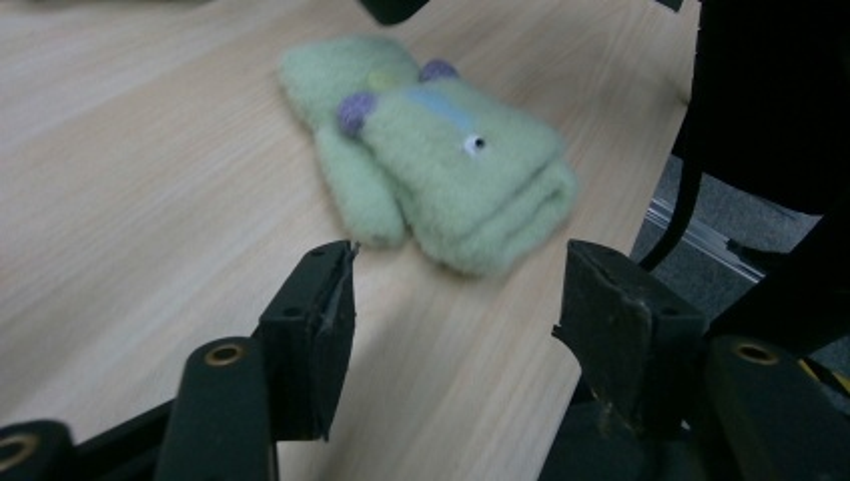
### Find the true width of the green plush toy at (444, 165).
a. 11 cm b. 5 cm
a.

